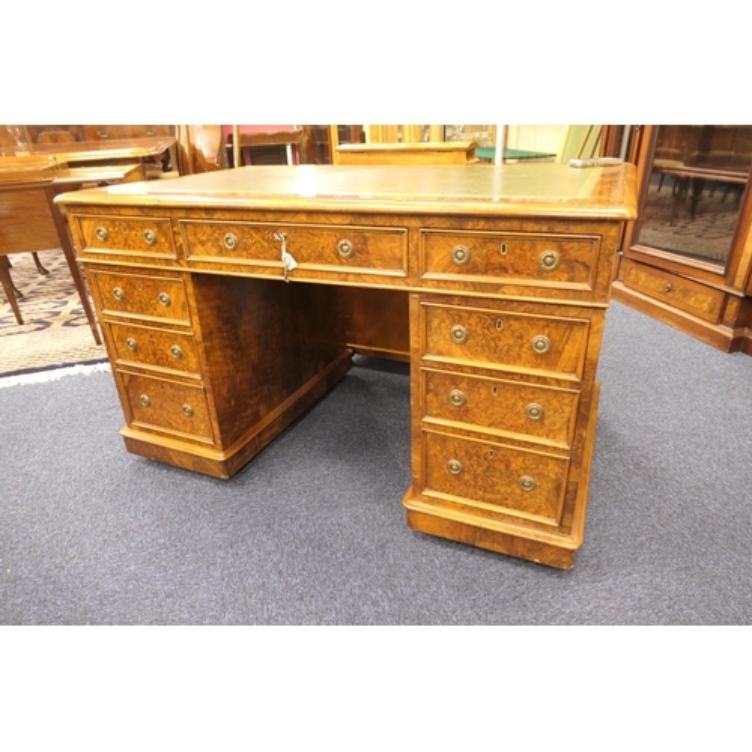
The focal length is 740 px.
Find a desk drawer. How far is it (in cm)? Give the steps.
Location: (301, 245)
Edges: (184, 239), (406, 251)
Span in the image = √((406 − 184)² + (251 − 239)²) = 222 px
True span ≈ 51.9 cm
Depth = focal length × true span / span in the image = 740 × 51.9 / 222 = 173.0 cm
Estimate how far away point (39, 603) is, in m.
1.792
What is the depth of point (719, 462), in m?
2.190
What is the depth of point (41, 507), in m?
2.121
